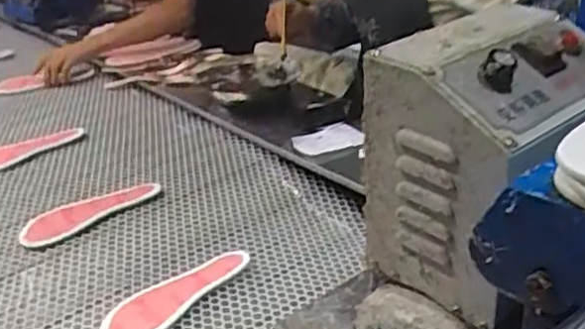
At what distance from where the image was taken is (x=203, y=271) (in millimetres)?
931

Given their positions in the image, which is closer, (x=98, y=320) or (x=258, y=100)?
(x=98, y=320)

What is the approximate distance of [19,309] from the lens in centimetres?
89.6

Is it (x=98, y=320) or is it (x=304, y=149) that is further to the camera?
(x=304, y=149)

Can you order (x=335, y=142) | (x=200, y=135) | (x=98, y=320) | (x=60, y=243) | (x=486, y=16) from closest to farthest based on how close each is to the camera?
(x=486, y=16) < (x=98, y=320) < (x=60, y=243) < (x=335, y=142) < (x=200, y=135)

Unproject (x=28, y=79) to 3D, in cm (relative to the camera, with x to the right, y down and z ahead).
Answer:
(-59.7, -19.2, 151.4)

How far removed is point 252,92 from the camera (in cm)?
134.2

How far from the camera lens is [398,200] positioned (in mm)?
543

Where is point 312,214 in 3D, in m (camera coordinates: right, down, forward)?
(0.034, 0.082, 1.075)

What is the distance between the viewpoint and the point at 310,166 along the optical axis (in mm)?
1179

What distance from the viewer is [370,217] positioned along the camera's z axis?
0.582 m

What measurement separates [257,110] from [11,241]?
54.1cm

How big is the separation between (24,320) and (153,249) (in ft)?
0.759

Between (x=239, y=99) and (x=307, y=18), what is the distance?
368 millimetres

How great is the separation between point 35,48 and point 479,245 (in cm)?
165.9

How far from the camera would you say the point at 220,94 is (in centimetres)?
133.8

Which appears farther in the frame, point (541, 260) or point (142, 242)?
point (142, 242)

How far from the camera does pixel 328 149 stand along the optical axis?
115.6cm

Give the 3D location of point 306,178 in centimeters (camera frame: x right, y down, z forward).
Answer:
(2.6, 2.6, 116.3)

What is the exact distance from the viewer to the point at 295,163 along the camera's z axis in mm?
1190

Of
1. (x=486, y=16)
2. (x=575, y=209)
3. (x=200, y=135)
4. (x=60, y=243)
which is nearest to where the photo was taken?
(x=575, y=209)

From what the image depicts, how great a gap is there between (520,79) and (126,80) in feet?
3.938

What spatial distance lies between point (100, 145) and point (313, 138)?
459mm
